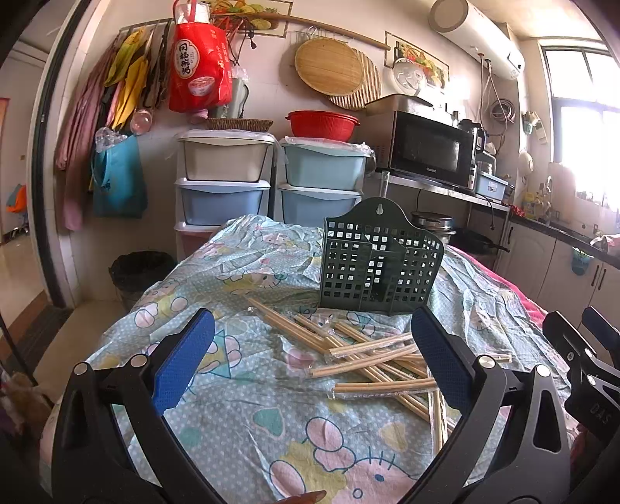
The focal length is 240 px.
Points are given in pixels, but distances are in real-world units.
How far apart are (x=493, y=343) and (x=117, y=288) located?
3.966 feet

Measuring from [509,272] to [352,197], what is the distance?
53.26 inches

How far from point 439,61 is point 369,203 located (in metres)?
1.69

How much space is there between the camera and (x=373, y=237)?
1.232 ft

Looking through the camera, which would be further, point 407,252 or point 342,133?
point 342,133

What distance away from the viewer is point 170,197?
0.98 metres

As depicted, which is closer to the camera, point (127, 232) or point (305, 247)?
point (305, 247)

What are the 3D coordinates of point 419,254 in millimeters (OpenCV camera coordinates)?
(155, 10, 311)

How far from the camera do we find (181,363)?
0.238 feet

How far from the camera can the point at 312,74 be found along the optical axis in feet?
3.09

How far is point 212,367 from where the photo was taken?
0.20 metres

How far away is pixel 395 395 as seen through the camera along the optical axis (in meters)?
0.18

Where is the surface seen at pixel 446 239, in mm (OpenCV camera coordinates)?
(698, -37, 1078)

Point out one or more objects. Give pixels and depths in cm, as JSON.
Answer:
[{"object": "table", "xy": [233, 407], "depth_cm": 16.5}, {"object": "upright dark green holder", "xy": [378, 268], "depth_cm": 31.8}]

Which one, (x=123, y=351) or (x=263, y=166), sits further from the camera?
(x=263, y=166)

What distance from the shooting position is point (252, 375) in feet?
0.67

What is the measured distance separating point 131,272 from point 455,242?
1.83 m

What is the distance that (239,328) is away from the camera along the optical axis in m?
0.26
